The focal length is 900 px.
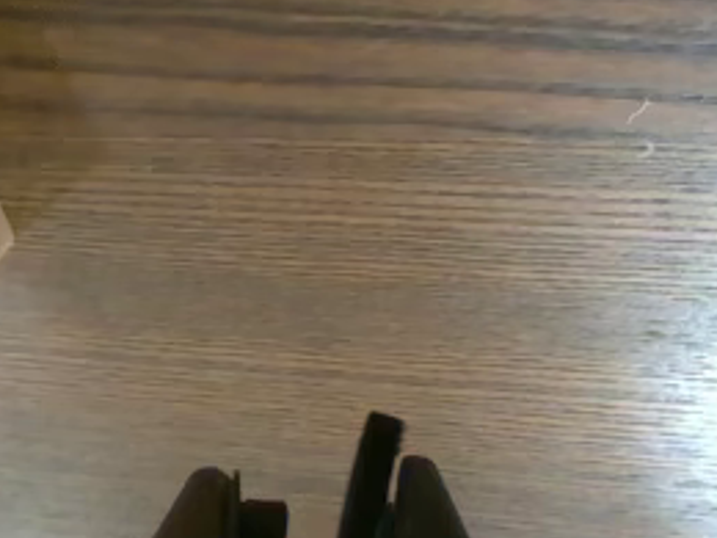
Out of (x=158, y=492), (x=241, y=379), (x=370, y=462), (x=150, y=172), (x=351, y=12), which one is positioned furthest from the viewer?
(x=158, y=492)

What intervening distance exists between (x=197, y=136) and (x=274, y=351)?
0.060m

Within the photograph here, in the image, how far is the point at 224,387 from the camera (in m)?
0.233

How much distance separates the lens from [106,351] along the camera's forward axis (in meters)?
0.230

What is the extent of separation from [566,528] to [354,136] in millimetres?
125

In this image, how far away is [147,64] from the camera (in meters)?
0.187

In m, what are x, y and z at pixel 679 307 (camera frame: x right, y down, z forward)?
(0.071, 0.008, 0.212)

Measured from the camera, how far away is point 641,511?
245 mm

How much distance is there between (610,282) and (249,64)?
94mm

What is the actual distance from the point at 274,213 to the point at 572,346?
7.7cm

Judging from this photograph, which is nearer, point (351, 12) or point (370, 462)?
point (370, 462)

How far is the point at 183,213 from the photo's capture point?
206 millimetres

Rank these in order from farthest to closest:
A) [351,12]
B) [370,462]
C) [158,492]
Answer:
[158,492]
[351,12]
[370,462]

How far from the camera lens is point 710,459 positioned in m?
0.234

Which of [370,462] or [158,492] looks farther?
[158,492]

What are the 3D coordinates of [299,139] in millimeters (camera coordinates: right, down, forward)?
(-13, -29, 195)

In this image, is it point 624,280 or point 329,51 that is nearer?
point 329,51

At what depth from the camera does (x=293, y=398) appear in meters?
0.233

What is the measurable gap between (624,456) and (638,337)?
0.036 meters

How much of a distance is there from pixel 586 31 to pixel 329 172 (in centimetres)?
6.0

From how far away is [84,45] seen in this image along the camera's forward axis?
0.185 meters

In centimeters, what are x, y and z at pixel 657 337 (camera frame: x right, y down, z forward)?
(6.8, 1.5, 21.7)

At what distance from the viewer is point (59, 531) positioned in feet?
0.881
